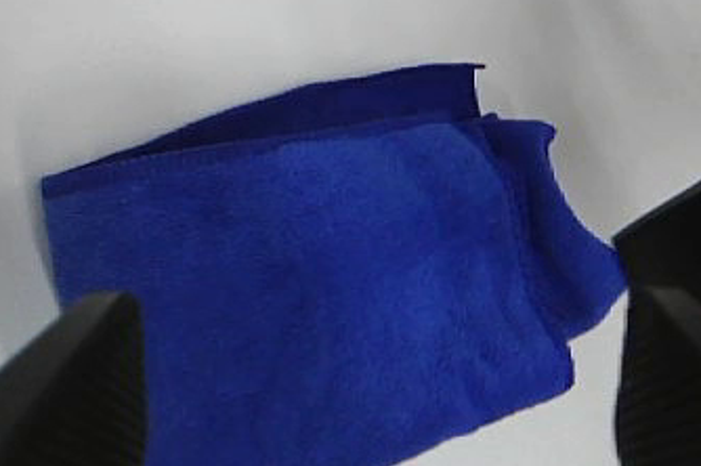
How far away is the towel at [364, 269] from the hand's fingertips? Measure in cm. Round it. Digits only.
19
